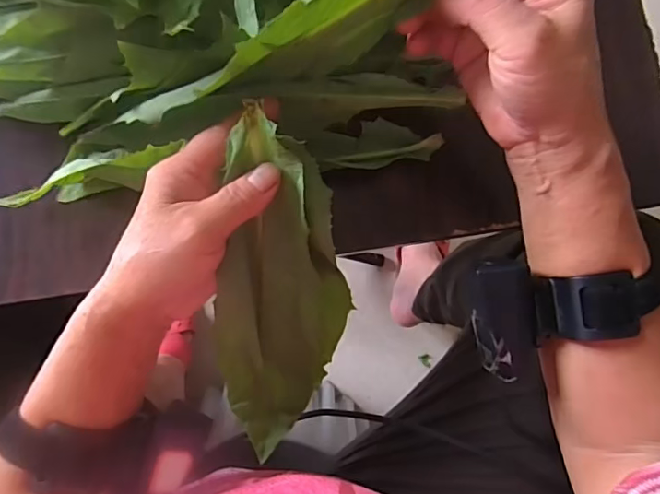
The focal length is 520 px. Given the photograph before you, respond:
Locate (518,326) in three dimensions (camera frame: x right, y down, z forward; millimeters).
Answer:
(108, 46, 298)

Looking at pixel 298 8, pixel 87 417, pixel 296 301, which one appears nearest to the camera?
pixel 298 8

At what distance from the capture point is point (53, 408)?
0.27 meters

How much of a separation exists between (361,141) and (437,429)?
209 millimetres

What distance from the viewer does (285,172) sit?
0.941 ft

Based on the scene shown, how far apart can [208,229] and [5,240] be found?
14.7cm

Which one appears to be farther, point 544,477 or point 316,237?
point 544,477

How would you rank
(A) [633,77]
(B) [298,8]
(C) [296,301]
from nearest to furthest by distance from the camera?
(B) [298,8], (C) [296,301], (A) [633,77]

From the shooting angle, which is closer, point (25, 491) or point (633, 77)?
point (25, 491)

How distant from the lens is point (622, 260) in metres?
0.28

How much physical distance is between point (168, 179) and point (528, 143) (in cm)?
18.9

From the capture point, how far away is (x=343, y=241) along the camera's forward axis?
33.8 cm

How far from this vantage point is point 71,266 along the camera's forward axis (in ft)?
1.05

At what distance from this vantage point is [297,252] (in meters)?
0.31

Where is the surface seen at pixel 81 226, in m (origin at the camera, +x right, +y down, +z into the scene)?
(-0.155, -0.013, 0.325)

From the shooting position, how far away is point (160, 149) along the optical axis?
29.0 cm

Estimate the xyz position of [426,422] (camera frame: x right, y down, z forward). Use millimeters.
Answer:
(70, 128, 378)

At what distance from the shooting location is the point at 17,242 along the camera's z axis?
31.8 cm

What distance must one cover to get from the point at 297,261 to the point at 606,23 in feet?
0.94

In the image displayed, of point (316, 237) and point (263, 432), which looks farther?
point (263, 432)

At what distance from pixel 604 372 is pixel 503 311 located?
6.5 cm

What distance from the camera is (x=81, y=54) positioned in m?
0.29

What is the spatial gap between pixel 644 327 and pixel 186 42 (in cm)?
29.3
